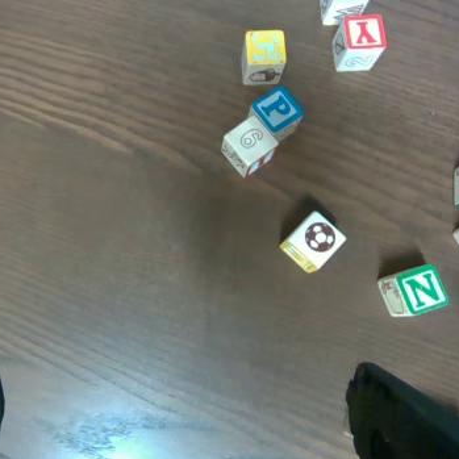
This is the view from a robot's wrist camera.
Q: Which would survive longer if the image were gradually cropped from the left: the green-lettered cube @ (412,289) or the blue-lettered cube @ (278,111)? Format: JSON
A: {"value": "the green-lettered cube"}
Q: Suppose the blue-lettered cube @ (278,111) stays put and the green-lettered cube @ (412,289) gets nudged toward it. Seen from the camera, does the green-lettered cube @ (412,289) slide right or left? Format: JSON
A: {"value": "left"}
Q: Sweeping a ruler's edge bottom-to-top across the picture, which object does it meet first, the blue-lettered cube @ (278,111) or the green-lettered cube @ (412,289)? Format: JSON
A: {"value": "the green-lettered cube"}
Q: Suppose the photo is turned upside down. Does the blue-lettered cube @ (278,111) end up nearer the top than the green-lettered cube @ (412,289)? Format: JSON
A: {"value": "no"}
